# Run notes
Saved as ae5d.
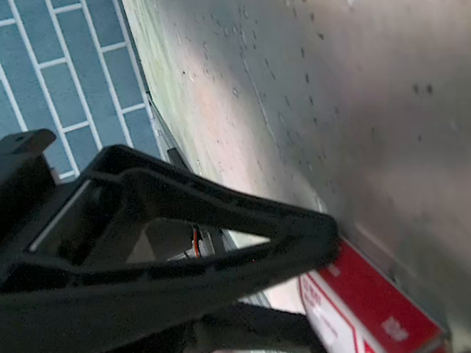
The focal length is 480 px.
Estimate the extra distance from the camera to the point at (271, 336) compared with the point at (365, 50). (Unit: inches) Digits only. 2.7
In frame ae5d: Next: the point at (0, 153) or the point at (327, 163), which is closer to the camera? point at (327, 163)
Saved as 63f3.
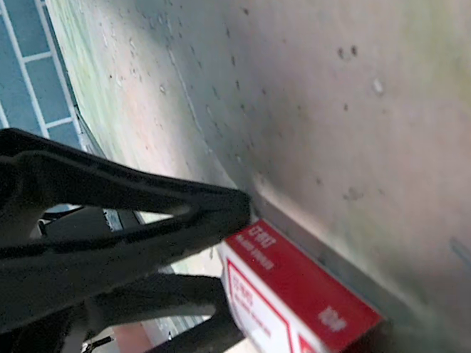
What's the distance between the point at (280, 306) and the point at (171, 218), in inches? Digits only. 1.4
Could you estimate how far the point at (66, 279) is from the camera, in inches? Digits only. 4.3
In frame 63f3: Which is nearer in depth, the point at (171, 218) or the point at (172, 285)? point at (171, 218)
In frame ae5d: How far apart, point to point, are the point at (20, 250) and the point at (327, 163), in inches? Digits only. 2.9
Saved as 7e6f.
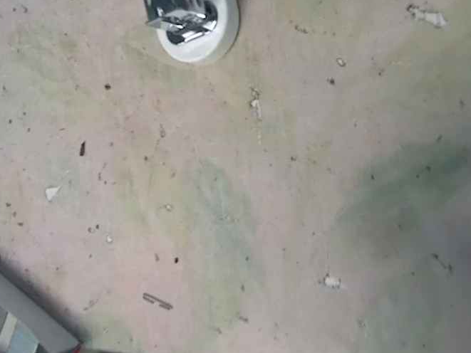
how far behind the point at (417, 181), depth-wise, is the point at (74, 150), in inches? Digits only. 2.6
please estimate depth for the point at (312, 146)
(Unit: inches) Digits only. 5.7
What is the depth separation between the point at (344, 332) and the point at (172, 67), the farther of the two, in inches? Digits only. 1.0
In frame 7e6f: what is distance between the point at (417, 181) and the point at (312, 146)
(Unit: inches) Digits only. 1.3
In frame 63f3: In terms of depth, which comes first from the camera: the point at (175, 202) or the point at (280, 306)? point at (280, 306)
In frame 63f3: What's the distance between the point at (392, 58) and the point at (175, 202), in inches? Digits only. 3.2
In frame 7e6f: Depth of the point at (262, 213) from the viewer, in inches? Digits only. 6.1
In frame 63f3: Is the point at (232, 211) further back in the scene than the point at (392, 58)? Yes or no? yes
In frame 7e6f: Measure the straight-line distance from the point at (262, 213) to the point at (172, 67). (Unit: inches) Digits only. 2.2
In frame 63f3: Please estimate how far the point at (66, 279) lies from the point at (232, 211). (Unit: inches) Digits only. 1.5
